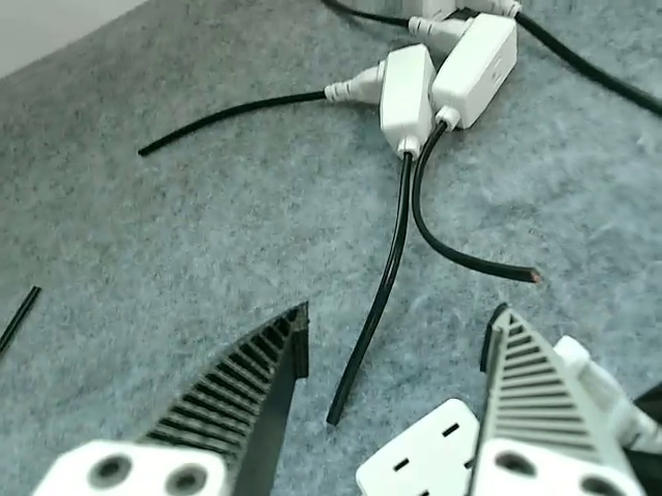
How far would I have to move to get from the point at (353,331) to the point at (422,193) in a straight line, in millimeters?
86 mm
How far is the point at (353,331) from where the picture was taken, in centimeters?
25 cm
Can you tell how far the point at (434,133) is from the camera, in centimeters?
27 cm
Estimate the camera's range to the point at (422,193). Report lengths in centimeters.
27 cm
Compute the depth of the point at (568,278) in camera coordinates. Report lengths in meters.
0.23 m
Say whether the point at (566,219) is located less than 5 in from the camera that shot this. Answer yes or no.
no
